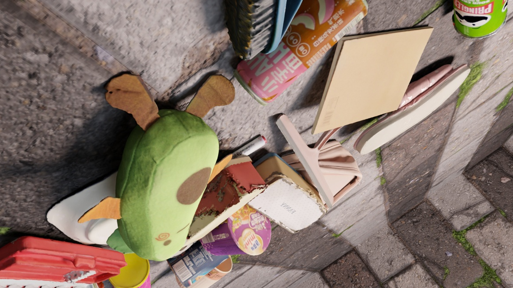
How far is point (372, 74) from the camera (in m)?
0.620
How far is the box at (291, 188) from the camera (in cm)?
71.7
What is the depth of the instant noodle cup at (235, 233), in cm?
74.4
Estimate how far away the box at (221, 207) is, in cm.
63.2
